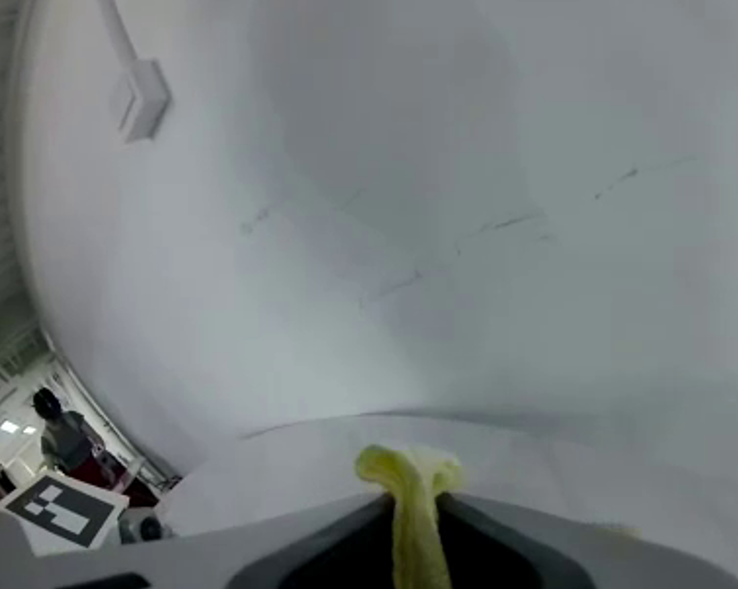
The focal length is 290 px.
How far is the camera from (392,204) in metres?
0.28

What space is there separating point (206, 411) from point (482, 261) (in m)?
0.82

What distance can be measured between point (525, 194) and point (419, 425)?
0.28 m

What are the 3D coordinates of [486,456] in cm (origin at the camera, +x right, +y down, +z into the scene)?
(10.8, 15.2, 23.5)

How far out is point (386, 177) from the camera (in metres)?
0.27

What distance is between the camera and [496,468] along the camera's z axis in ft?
0.71

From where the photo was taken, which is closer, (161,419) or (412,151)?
(412,151)

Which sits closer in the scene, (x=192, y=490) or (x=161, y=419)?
(x=192, y=490)

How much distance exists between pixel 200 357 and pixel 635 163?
29.68 inches

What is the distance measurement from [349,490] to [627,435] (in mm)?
342

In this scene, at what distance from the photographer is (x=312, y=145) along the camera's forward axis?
0.963 ft

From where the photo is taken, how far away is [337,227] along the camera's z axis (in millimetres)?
322

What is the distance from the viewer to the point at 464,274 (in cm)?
27.7

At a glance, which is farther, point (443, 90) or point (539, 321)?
point (539, 321)

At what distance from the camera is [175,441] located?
1.18m

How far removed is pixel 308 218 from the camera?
333 millimetres

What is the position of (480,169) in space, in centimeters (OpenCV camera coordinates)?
(9.0, -10.8, 23.3)
